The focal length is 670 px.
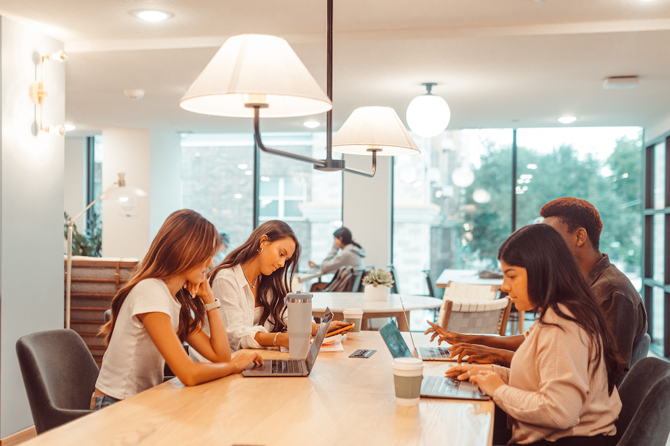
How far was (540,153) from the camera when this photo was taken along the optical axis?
7.58m

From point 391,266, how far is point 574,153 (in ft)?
7.82

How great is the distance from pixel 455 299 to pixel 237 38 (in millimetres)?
3841

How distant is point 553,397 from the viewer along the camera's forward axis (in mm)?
1619

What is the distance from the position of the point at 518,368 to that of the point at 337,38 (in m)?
2.68

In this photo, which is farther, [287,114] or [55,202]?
[55,202]

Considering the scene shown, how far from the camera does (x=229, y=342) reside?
2.43 metres

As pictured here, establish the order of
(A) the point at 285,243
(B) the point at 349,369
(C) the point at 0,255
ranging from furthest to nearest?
(C) the point at 0,255
(A) the point at 285,243
(B) the point at 349,369

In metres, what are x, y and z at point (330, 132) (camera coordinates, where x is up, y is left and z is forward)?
(0.29, 0.01, 2.17)

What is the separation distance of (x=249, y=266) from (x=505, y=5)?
190cm

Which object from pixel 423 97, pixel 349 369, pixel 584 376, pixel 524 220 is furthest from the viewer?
pixel 524 220

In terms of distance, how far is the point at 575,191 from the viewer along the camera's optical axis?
7504 mm

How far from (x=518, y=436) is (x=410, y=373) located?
403 millimetres

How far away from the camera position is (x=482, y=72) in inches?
185

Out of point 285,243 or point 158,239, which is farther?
point 285,243

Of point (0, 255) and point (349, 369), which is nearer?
point (349, 369)

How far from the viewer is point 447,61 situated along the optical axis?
4418 mm

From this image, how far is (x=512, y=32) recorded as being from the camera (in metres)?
3.81

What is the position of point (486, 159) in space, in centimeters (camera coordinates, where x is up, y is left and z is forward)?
(73, -174, 773)

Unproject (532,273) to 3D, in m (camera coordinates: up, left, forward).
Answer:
(-0.14, -0.53, 1.81)

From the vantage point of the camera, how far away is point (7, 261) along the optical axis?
3677 millimetres

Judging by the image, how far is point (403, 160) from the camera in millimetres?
8021

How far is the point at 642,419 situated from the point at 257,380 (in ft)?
3.35
